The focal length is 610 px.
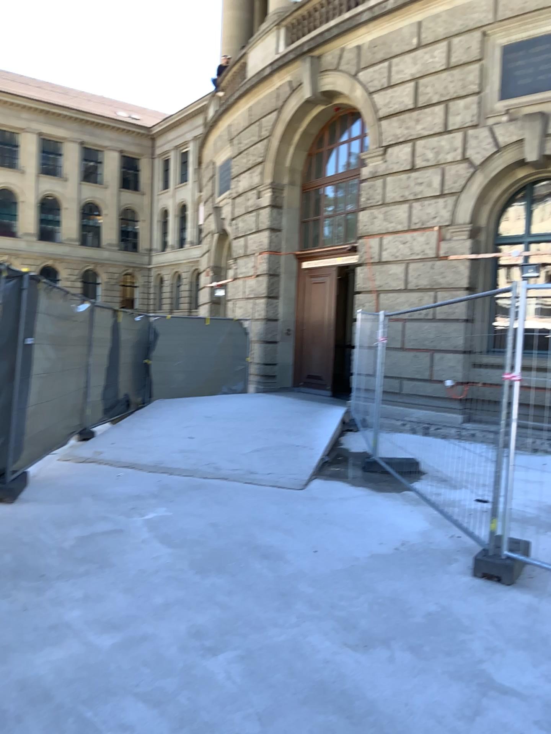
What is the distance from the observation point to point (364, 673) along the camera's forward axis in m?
2.75

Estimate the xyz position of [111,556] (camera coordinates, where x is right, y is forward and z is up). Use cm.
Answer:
(-109, 402, -126)

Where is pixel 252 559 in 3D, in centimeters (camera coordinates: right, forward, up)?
(-16, 411, -131)

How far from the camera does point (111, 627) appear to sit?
3043mm

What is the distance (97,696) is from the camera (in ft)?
8.11

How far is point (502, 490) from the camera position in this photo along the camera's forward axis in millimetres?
4121

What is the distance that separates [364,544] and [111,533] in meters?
1.87

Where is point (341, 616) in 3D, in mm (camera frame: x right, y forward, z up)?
(354, 3332, -1374)

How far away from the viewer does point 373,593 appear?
12.1 ft

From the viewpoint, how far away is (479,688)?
8.85 ft

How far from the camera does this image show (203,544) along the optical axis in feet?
14.2

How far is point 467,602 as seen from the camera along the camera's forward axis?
3.63 metres

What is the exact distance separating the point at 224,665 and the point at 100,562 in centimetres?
146

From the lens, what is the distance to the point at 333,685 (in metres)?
2.64
